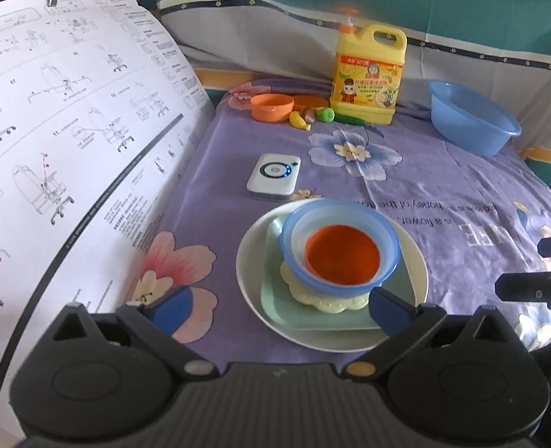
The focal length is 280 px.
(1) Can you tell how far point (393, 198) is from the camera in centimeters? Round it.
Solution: Estimated at 36 centimeters.
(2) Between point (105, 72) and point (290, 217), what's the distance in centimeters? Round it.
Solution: Close to 40 centimeters.
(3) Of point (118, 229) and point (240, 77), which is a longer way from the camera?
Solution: It's point (240, 77).
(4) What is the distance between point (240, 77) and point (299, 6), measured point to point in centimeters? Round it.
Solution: Around 25 centimeters.
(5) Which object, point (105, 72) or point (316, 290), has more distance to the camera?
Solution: Probably point (105, 72).
